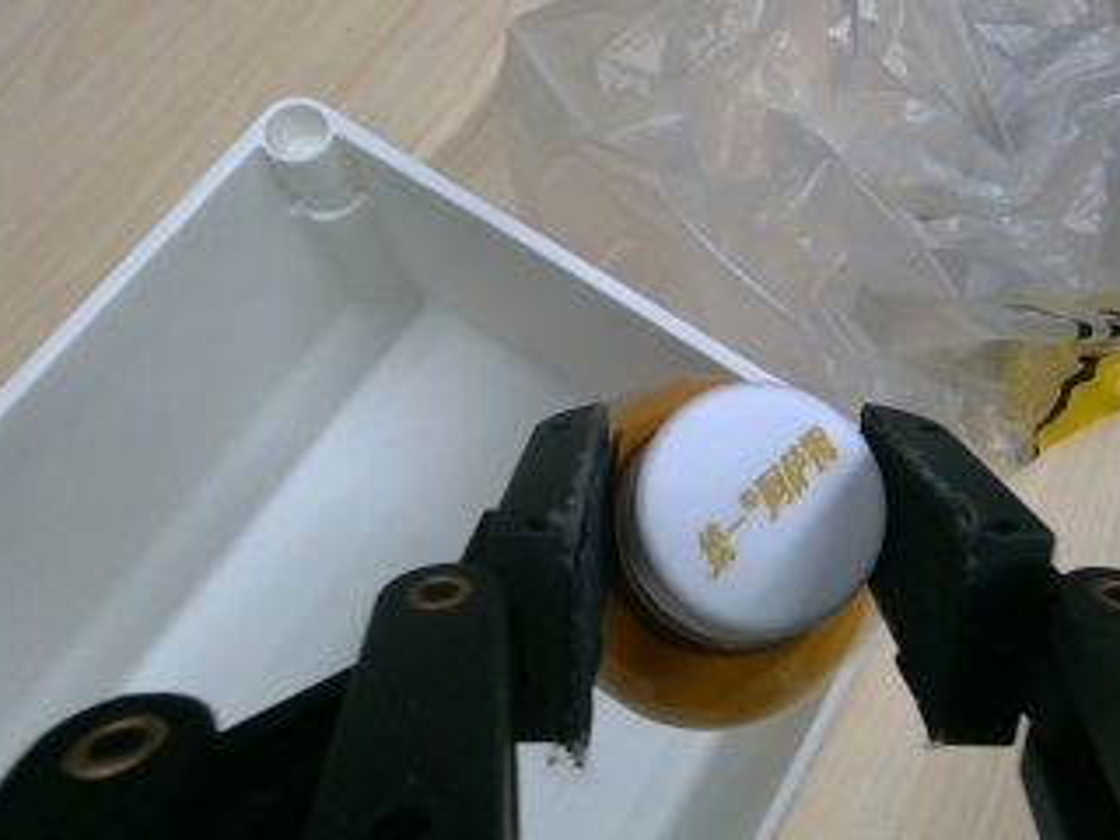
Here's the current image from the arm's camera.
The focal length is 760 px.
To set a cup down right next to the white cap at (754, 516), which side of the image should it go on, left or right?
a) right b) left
a
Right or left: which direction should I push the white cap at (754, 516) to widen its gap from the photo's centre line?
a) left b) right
b
